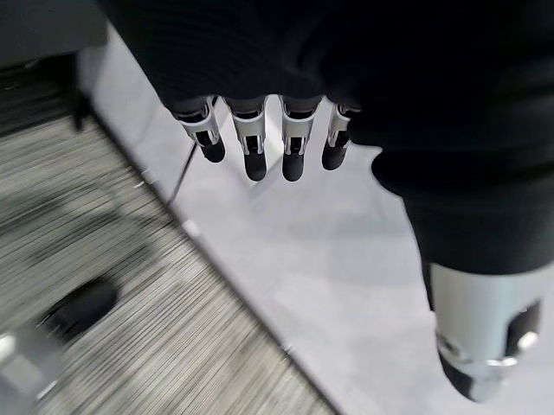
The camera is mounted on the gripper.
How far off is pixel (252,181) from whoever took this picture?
Somewhere near 42.7 cm.
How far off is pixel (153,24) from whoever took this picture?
Somewhere near 6.3 cm.
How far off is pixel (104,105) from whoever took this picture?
Somewhere near 61.3 cm.
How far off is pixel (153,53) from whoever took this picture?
Somewhere near 7.0 cm.
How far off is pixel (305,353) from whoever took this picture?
Somewhere near 61.0 cm.
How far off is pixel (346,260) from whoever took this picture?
Somewhere near 38.0 cm.
